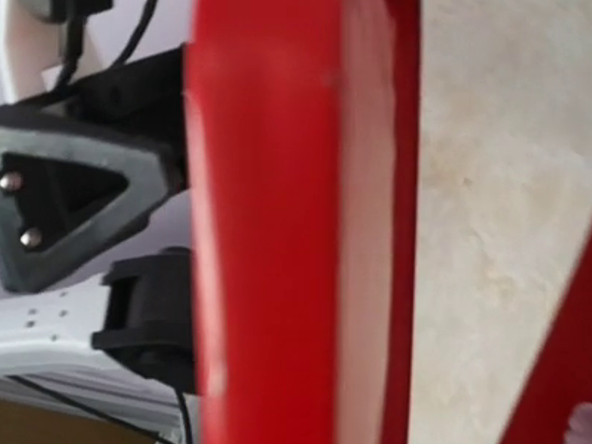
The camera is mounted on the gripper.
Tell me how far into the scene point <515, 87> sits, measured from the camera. 408mm
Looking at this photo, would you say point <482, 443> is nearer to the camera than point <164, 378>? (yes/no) Yes
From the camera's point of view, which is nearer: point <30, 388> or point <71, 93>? Point <71, 93>
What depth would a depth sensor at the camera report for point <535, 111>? 386mm
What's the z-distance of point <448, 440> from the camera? 383mm
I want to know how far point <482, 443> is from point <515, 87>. 191mm
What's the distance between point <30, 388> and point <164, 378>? 387mm
